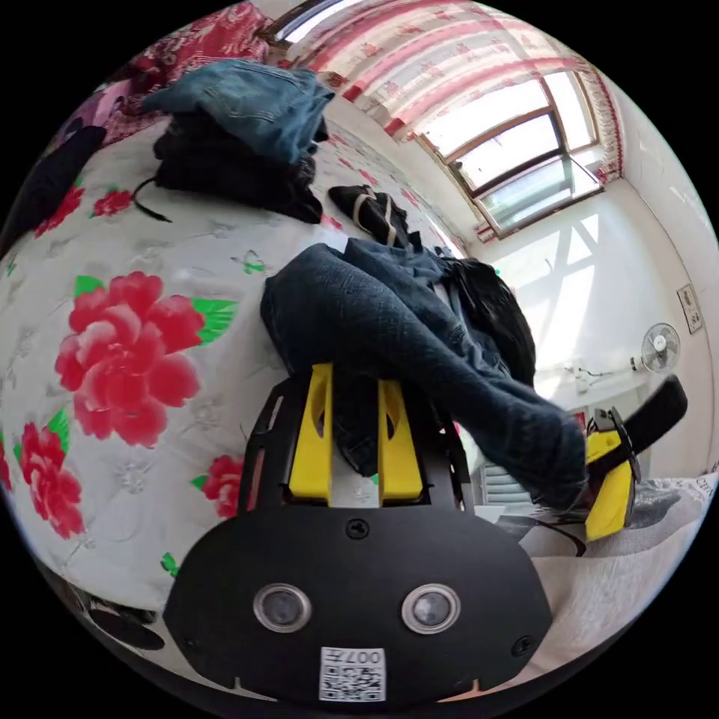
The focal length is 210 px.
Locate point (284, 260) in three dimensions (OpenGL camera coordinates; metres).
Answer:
(-0.139, 0.188, -0.335)

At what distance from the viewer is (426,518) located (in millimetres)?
48

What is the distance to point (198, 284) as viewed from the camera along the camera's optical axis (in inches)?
8.57

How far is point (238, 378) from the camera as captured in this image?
236 millimetres

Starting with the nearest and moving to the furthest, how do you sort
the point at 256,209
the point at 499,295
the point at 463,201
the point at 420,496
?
the point at 420,496
the point at 256,209
the point at 499,295
the point at 463,201

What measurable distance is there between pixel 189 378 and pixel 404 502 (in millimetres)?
250

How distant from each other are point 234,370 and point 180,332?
8.5 cm

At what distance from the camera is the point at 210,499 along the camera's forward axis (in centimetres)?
17.1

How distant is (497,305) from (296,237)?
0.912 meters

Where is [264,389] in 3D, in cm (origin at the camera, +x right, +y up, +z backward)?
(-12.7, -3.1, -25.6)

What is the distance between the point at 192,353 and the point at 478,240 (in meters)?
3.192

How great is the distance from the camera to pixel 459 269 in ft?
2.835

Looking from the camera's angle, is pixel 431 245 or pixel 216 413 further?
pixel 431 245

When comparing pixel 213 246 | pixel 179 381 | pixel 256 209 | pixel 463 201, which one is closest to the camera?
pixel 179 381

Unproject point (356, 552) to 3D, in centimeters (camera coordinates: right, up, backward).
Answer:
(-0.1, -4.7, -4.1)

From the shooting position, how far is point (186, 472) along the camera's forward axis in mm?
163

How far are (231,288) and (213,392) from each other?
0.147m

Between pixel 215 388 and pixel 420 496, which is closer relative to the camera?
pixel 420 496

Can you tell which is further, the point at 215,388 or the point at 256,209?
the point at 256,209

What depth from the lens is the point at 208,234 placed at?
240mm

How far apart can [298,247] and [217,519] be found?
45.6 cm

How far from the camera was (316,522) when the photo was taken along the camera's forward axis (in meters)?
0.047

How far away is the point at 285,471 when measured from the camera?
65 millimetres
